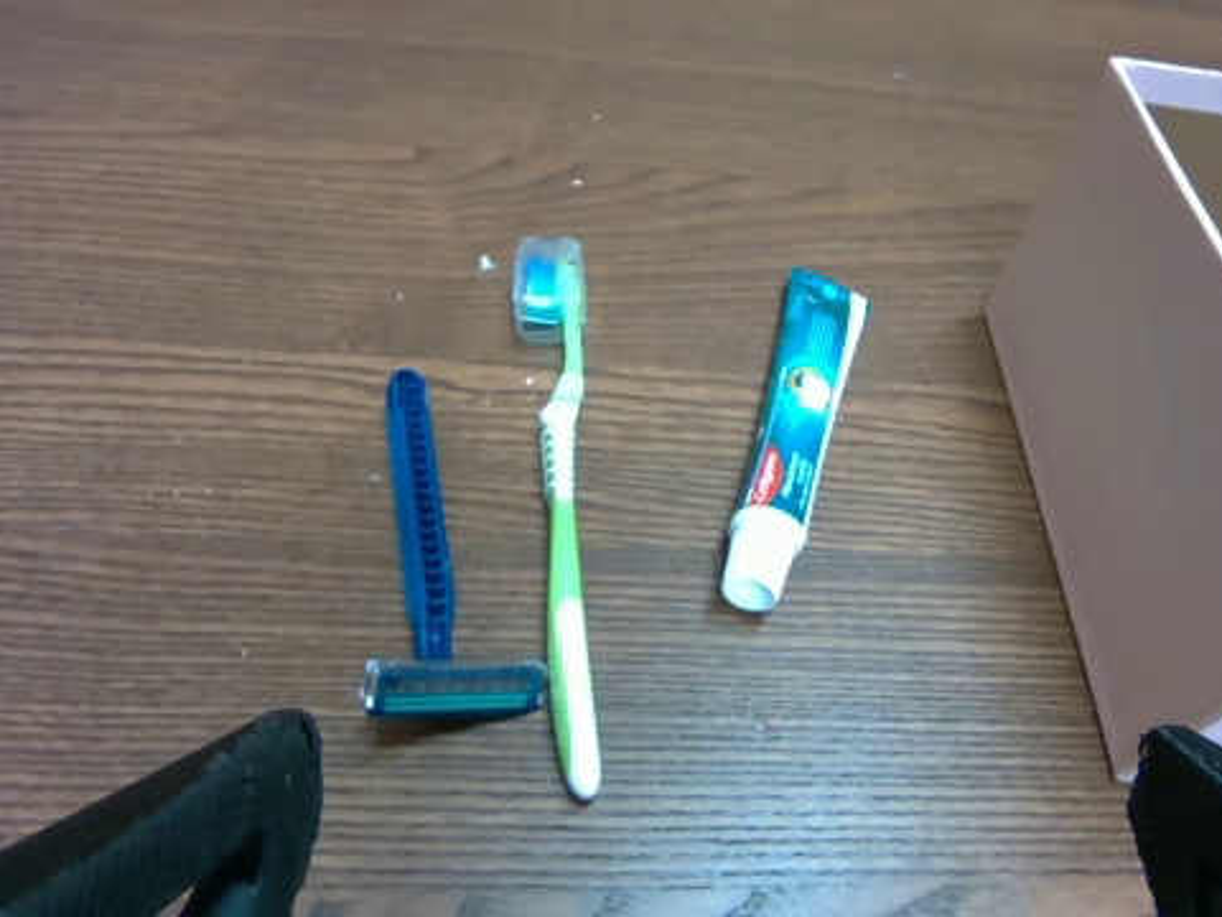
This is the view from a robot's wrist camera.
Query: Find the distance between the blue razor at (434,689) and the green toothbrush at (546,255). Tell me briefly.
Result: Close to 6.3 inches.
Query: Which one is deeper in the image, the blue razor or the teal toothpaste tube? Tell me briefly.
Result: It's the teal toothpaste tube.
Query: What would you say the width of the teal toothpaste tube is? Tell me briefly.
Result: It's about 0.8 inches across.
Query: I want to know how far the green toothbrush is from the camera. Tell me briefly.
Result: It's roughly 11.3 inches from the lens.
